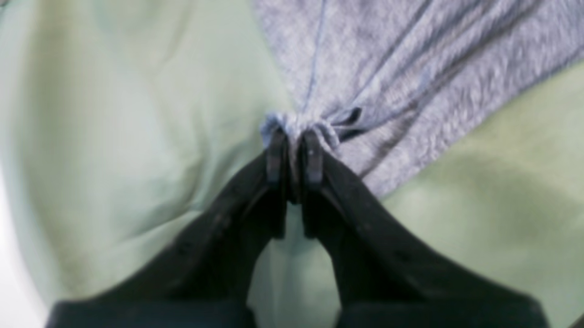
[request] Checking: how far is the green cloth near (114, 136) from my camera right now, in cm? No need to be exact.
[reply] About 19 cm
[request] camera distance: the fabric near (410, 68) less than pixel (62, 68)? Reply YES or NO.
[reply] YES
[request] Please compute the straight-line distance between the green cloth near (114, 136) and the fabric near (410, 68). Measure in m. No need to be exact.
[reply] About 0.22 m
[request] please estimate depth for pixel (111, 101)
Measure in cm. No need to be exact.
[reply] About 19 cm
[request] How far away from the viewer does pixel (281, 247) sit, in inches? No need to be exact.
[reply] About 7 in
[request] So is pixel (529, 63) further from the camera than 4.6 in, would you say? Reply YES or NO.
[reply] YES
